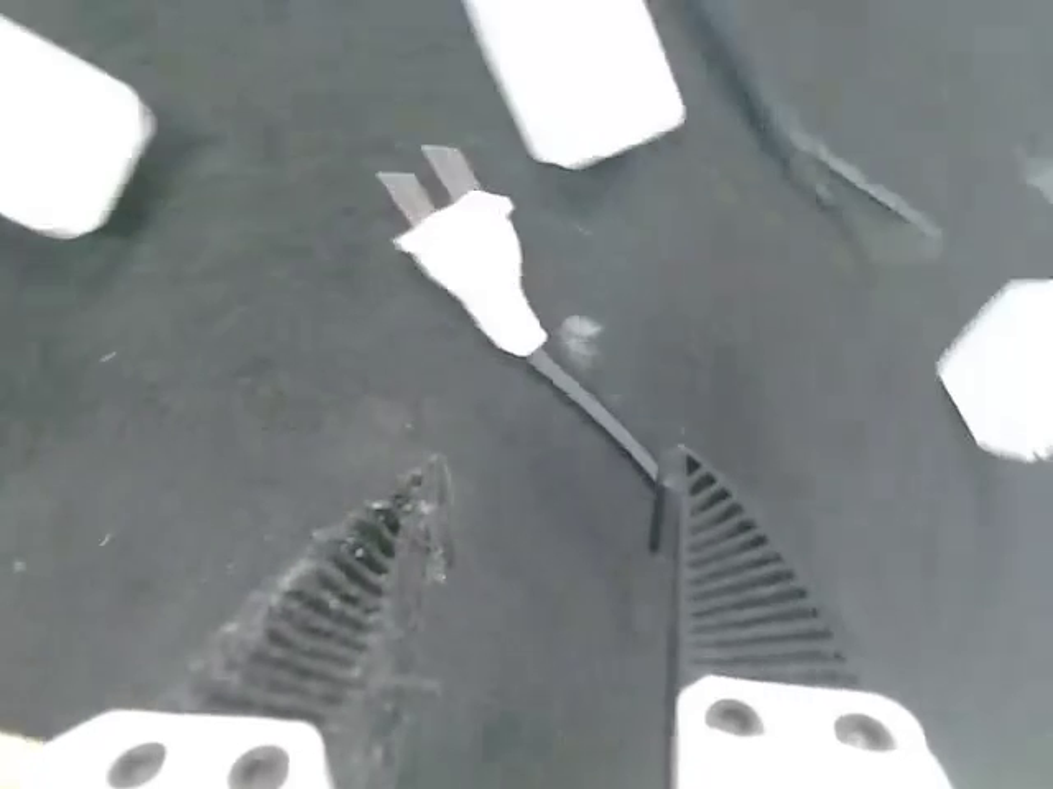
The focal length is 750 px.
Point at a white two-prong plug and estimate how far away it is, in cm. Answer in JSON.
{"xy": [471, 255], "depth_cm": 19.6}
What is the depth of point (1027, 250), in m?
0.27
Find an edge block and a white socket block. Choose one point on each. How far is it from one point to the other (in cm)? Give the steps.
Edge block: at (1002, 385), depth ≈ 26.3 cm
White socket block: at (578, 66), depth ≈ 18.3 cm
Gap in the image plane ≈ 17.4 cm
Depth gap = 26.3 − 18.3 = 8.0 cm
Total distance = √(gap in the image plane² + depth gap²) = √(17.4² + 8.0²) = 19.2 cm
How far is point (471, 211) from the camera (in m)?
0.19
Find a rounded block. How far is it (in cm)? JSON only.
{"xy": [60, 148], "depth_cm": 14.5}
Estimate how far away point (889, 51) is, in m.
0.24
